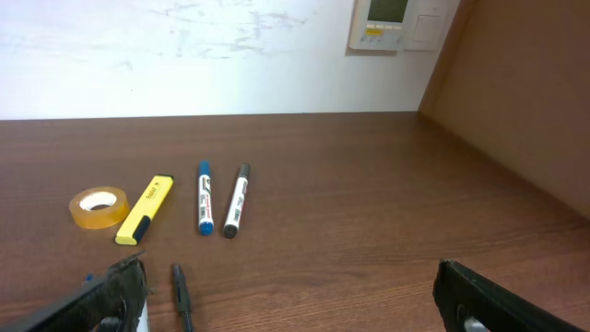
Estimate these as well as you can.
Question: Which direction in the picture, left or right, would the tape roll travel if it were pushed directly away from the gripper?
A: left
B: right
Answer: A: left

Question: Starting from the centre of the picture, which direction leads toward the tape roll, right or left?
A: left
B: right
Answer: A: left

